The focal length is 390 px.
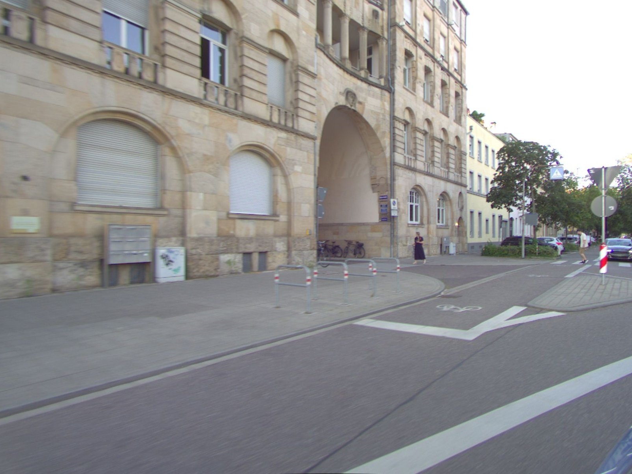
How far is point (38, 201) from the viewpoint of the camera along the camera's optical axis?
925 centimetres

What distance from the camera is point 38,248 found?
9.20m

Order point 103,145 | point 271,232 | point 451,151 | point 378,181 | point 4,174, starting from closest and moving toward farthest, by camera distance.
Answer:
point 4,174
point 103,145
point 271,232
point 378,181
point 451,151

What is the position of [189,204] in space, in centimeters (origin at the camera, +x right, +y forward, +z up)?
(-390, 1233, 99)

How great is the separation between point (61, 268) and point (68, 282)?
381 millimetres

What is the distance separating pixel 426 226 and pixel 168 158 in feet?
62.6

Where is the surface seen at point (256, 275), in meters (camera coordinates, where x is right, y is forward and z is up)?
(-1.98, 13.15, -1.23)

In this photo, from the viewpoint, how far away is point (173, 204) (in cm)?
1211

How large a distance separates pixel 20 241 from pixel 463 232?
99.1 feet

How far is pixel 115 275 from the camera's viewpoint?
1087 cm

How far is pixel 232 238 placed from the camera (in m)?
13.7

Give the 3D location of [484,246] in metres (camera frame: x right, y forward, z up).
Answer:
(14.87, 34.08, -0.77)

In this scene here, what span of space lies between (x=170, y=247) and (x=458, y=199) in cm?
2516

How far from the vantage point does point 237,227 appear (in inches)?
550

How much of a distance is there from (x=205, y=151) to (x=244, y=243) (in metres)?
3.35

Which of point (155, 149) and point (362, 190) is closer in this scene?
point (155, 149)

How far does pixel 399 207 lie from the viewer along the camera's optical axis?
23139mm

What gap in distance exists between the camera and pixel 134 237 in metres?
10.9

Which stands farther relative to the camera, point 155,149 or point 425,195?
point 425,195

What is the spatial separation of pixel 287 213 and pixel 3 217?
9169mm

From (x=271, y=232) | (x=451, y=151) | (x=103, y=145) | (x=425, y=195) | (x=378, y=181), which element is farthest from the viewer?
(x=451, y=151)

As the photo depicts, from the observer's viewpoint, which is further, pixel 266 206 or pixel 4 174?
pixel 266 206

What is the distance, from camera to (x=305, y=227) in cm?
1656
